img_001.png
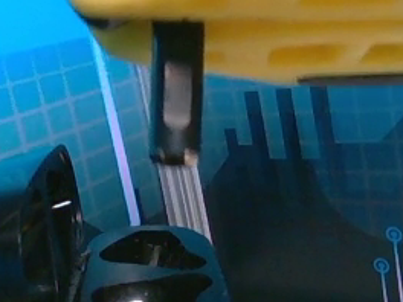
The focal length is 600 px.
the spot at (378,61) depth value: 78 mm.
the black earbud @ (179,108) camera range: 63 mm.
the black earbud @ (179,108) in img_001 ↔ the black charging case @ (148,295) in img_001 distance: 25 mm.
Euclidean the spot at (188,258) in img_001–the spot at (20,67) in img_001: 581 mm.
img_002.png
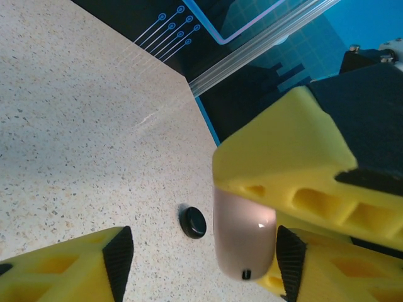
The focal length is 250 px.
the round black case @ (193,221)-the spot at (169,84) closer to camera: The round black case @ (193,221).
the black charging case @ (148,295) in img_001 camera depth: 74 mm.
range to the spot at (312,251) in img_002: 71 mm.
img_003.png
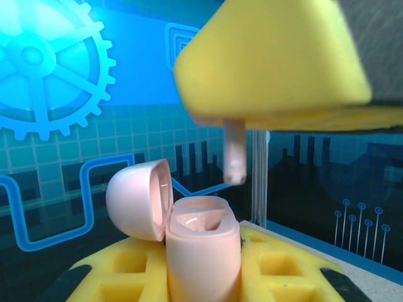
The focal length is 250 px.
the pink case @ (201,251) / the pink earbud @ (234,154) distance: 24 mm.
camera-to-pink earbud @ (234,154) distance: 60 mm.
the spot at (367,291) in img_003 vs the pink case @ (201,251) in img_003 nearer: The pink case @ (201,251) in img_003.
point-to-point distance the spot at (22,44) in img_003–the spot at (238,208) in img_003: 695 mm.
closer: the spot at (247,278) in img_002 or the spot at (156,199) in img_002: The spot at (247,278) in img_002.
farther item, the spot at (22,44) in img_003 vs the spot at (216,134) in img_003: The spot at (216,134) in img_003.
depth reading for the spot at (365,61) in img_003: 39 mm.
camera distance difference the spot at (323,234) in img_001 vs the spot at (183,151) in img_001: 655 mm.
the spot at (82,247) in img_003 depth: 504 mm.
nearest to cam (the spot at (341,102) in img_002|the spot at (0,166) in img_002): The spot at (341,102) in img_002.
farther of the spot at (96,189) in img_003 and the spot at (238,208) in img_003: The spot at (238,208) in img_003.
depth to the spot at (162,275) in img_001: 75 mm.
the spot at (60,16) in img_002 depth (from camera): 364 mm.
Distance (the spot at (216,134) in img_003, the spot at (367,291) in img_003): 504 mm.
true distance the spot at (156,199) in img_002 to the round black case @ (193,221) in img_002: 66 mm.
